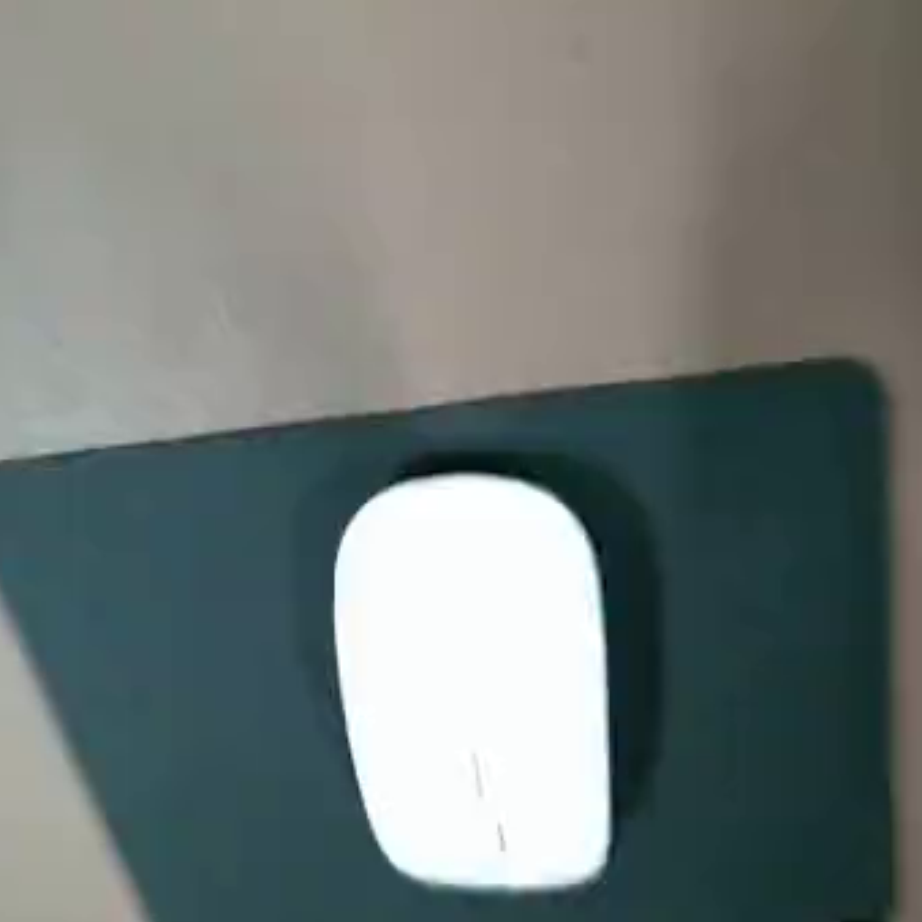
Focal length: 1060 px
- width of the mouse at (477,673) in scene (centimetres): 6
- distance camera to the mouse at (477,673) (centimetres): 24
